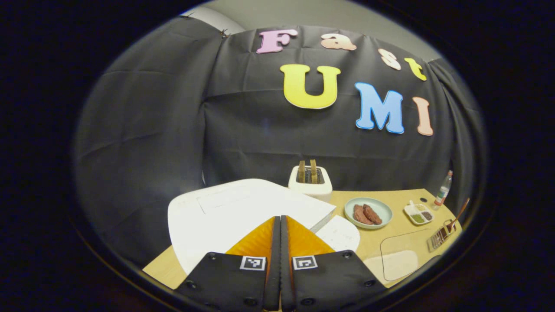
How far from the camera would you say the white toaster is? -> Its depth is about 0.385 metres.
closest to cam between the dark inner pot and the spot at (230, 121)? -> I'd need a view that shows the dark inner pot, and this one doesn't.
distance from camera to the spot at (244, 156)? -> Somewhere near 0.794 metres.
